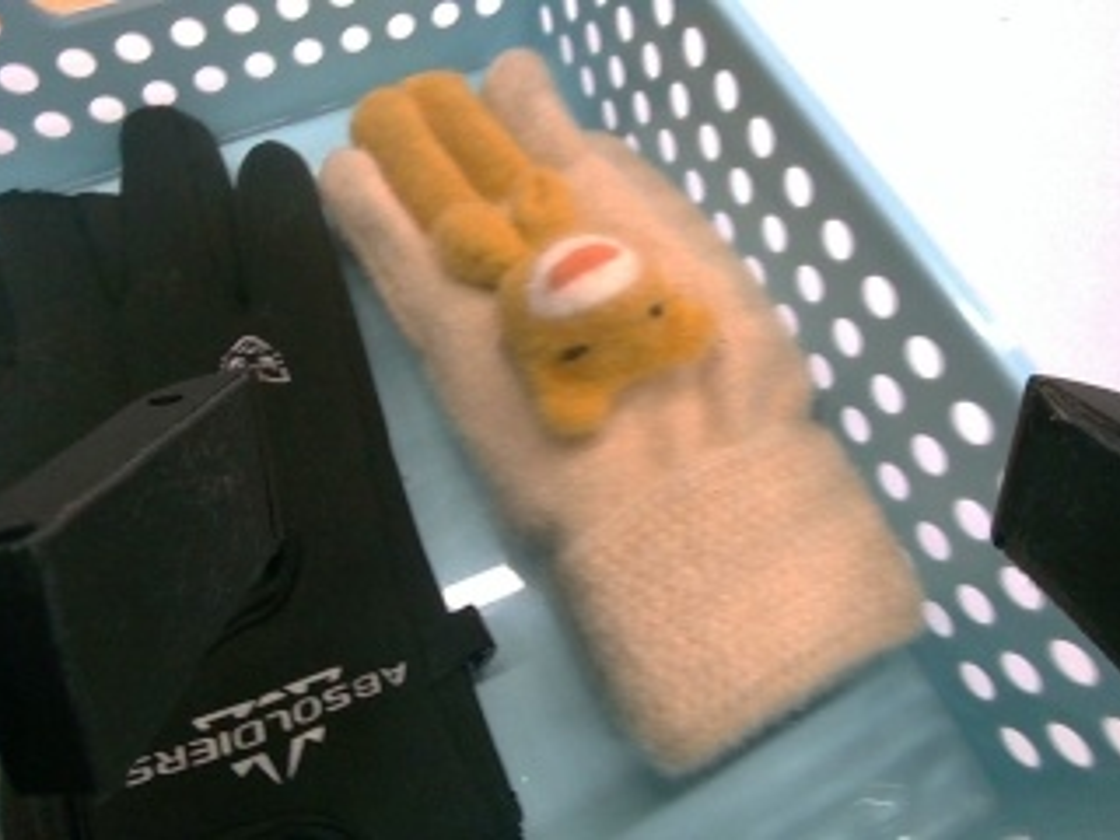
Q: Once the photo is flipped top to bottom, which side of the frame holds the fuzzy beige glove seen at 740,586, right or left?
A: Right.
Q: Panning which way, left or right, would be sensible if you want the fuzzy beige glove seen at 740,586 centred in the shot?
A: Right.
